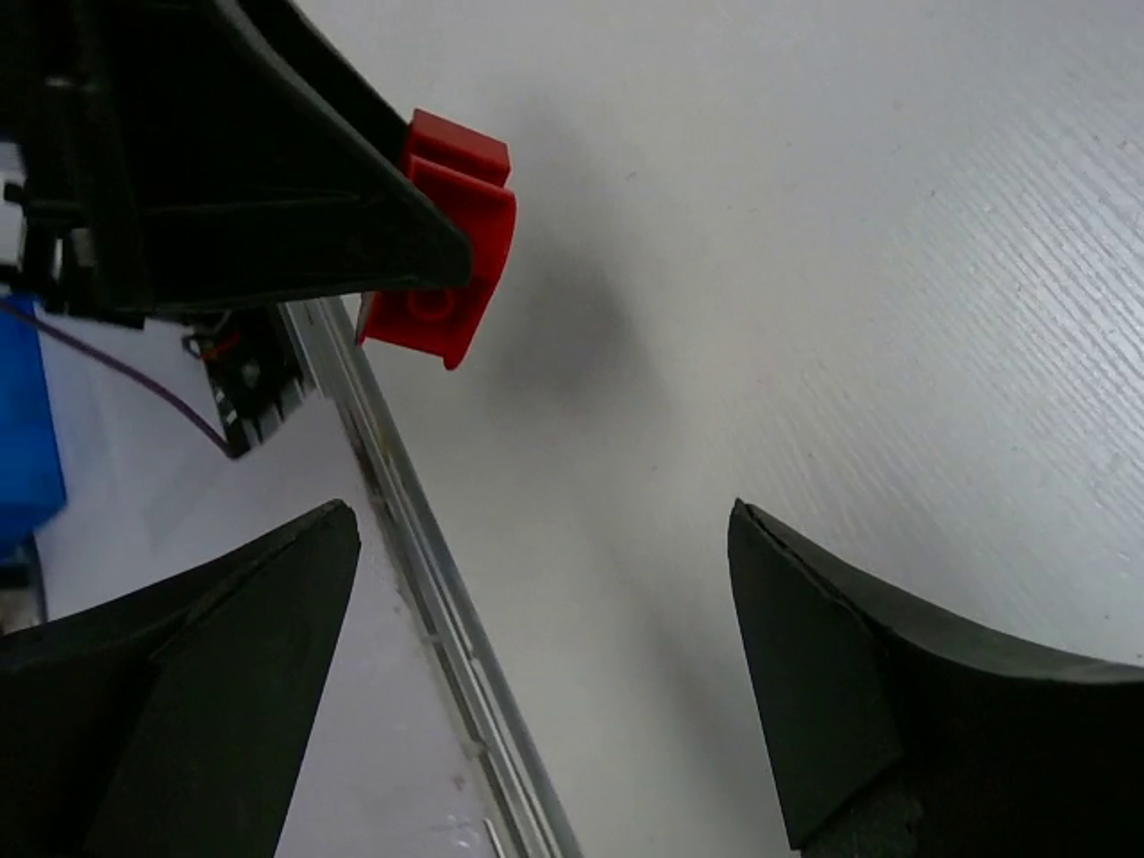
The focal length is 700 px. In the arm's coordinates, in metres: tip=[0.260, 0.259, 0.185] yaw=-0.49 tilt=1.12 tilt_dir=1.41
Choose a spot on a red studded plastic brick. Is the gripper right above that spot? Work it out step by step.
Red studded plastic brick: pixel (454, 165)
Going straight down, the gripper lands at: (783, 528)
Offset right in the picture ~ -0.057 m
Offset up in the picture ~ 0.110 m
Picture right, in the arm's axes = (cos(yaw), sin(yaw)) = (cos(-0.49), sin(-0.49)) = (0.882, -0.471)
Picture up, in the arm's axes = (-sin(yaw), cos(yaw)) = (0.471, 0.882)
Move = offset right * picture right + offset up * picture up = -0.057 * (0.882, -0.471) + 0.110 * (0.471, 0.882) = (0.002, 0.124) m
New position = tip + move = (0.260, 0.259) + (0.002, 0.124) = (0.262, 0.383) m
Length of the move = sqrt(0.002**2 + 0.124**2) = 0.124 m
Lined up (within 0.02 m)? 0.124 >= 0.02, so no
